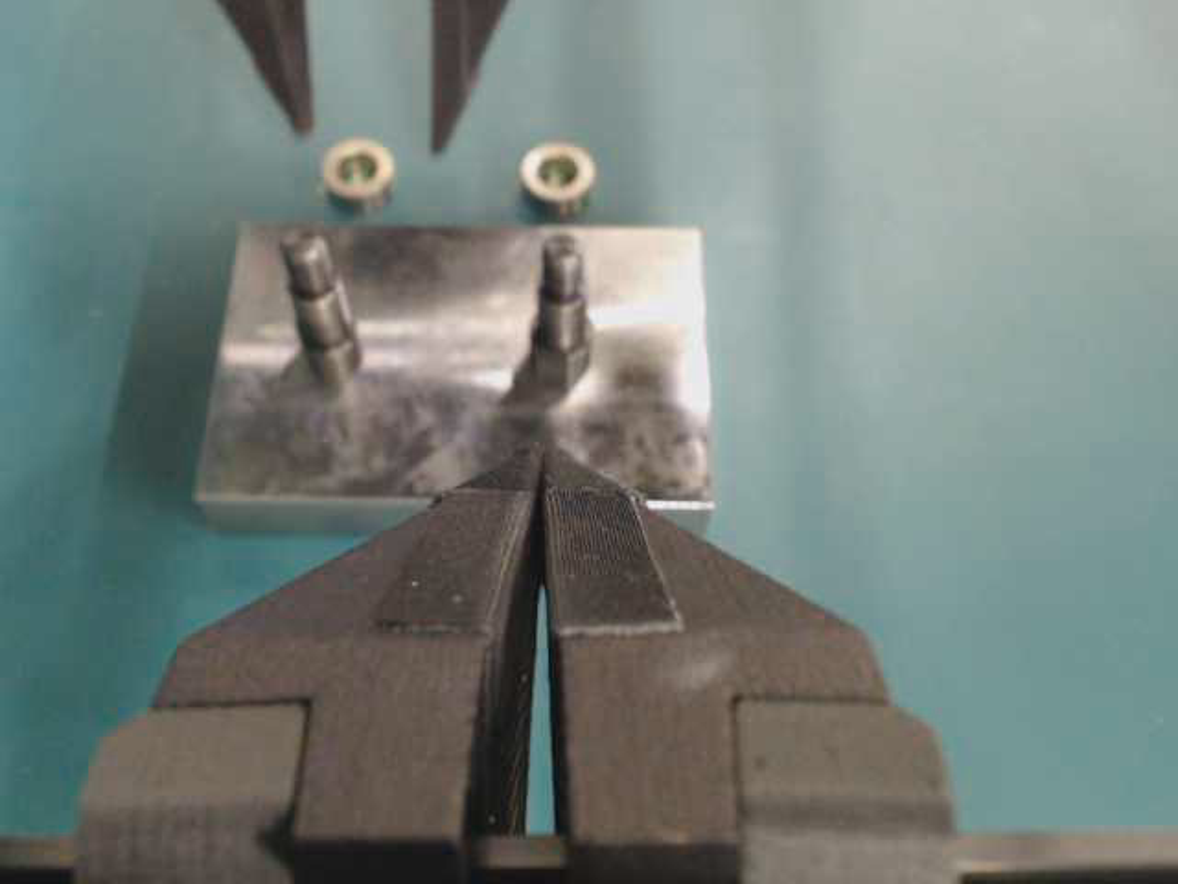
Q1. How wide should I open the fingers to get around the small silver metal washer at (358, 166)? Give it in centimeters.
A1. 2.4

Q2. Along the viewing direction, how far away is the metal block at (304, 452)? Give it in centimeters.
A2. 33.4

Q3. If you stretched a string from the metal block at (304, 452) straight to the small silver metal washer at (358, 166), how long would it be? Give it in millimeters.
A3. 122

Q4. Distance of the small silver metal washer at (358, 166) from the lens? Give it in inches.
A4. 16.0

